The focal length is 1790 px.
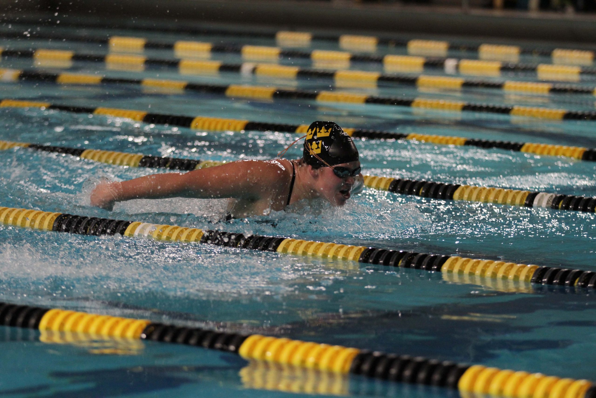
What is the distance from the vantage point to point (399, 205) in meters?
9.16

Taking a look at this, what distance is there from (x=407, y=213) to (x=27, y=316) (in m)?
3.53

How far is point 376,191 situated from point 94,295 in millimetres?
3881

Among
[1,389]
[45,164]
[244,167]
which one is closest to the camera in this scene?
[1,389]

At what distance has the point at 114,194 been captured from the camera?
24.4 feet

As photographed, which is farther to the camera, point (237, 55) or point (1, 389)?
point (237, 55)

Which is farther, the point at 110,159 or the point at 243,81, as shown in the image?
the point at 243,81

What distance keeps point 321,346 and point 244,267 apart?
1771 mm

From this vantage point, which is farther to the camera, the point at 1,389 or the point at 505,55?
the point at 505,55

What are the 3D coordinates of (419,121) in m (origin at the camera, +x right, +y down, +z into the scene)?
(0.94, -0.60, 13.97)

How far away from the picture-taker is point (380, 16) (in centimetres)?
2497

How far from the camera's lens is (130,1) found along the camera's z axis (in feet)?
91.2

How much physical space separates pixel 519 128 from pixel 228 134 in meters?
2.23

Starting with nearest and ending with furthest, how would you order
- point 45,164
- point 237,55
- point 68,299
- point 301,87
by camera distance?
point 68,299, point 45,164, point 301,87, point 237,55

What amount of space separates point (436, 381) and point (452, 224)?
391 centimetres

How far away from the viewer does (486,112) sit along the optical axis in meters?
14.5

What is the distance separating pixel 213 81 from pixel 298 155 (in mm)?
5674

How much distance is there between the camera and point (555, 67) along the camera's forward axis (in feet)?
61.7

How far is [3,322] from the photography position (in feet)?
18.5

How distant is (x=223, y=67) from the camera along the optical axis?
1877cm

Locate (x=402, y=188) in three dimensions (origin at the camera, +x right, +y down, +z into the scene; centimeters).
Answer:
(57, -5, 986)

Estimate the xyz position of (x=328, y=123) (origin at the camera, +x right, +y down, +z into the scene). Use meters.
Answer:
(0.13, -0.33, 7.82)

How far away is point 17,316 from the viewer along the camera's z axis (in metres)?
5.65
